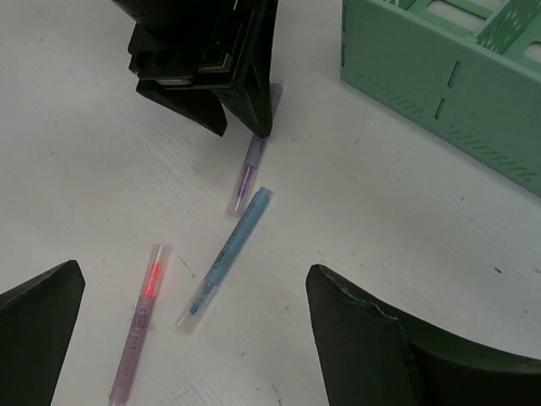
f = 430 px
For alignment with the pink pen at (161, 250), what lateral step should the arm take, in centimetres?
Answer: 3.3 cm to the left
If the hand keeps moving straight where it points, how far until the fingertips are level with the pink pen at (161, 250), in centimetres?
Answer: 11.0 cm
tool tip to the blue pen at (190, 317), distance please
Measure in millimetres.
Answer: 164 mm
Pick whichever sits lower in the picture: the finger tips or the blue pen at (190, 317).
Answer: the blue pen at (190, 317)
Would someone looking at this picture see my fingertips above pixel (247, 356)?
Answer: yes
